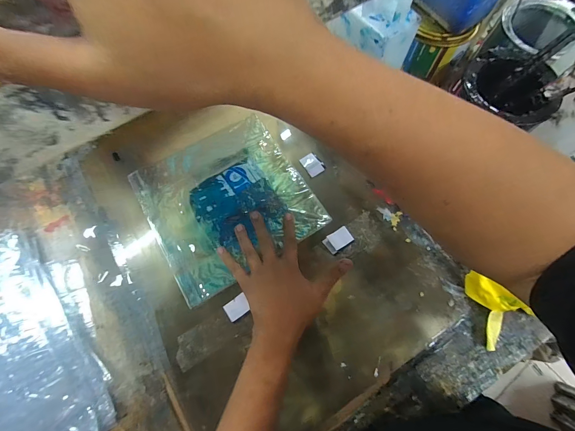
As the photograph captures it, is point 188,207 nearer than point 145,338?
No

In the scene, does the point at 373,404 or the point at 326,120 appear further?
the point at 373,404

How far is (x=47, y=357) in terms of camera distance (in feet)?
1.262

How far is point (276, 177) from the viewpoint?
0.487m

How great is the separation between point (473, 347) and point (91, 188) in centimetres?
63.6

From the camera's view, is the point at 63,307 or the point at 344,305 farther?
the point at 344,305

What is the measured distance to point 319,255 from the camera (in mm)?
443

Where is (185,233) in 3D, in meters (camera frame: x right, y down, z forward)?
(-0.162, 0.029, 0.456)

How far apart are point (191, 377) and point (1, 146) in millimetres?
360

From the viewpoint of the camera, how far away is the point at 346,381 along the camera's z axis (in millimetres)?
526

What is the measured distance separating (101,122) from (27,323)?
1.358 feet

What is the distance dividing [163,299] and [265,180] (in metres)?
0.243

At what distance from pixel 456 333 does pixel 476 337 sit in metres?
0.027

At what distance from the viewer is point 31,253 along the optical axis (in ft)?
1.430

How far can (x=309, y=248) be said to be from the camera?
1.459ft

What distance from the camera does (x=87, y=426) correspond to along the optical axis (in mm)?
364

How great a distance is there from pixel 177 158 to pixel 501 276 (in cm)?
47.1

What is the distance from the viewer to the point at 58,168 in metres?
0.498

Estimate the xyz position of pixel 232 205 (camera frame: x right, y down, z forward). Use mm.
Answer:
(-91, -15, 474)

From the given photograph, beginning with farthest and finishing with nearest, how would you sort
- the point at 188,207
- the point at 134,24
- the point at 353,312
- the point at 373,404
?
1. the point at 353,312
2. the point at 188,207
3. the point at 373,404
4. the point at 134,24

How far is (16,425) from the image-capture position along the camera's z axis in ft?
1.190

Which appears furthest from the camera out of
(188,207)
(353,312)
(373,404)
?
(353,312)

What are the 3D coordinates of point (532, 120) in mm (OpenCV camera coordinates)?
(281, -108, 335)
